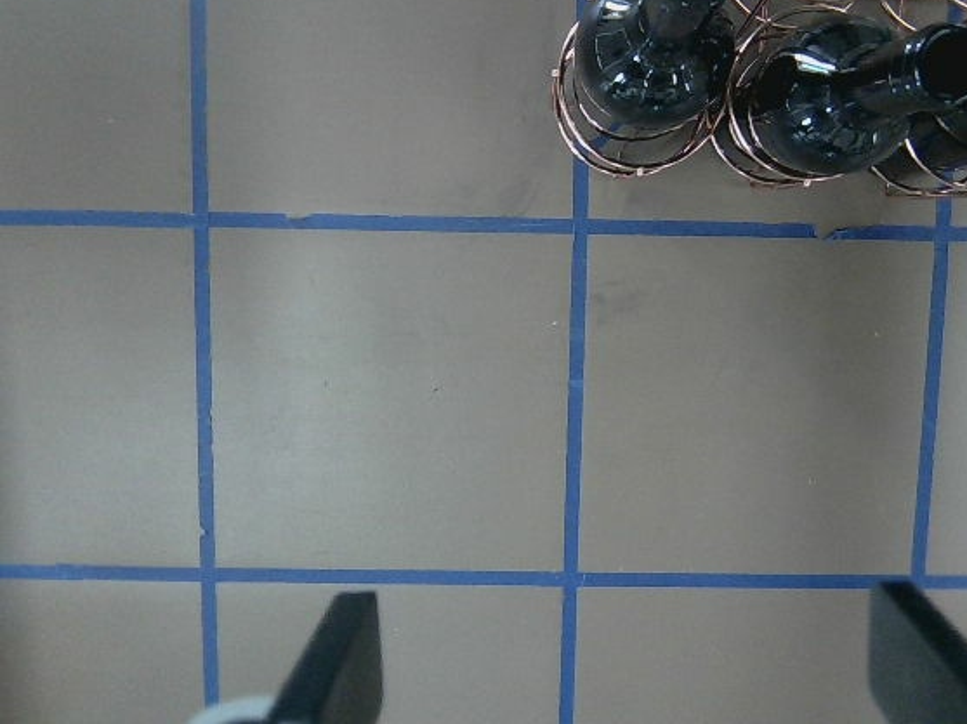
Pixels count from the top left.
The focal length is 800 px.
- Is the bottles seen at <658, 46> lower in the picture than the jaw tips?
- no
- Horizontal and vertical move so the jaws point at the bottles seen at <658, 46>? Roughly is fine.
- 28 mm right and 149 mm up
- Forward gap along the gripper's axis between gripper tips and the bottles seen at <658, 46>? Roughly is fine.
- 180 mm
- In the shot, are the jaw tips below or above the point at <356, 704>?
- above
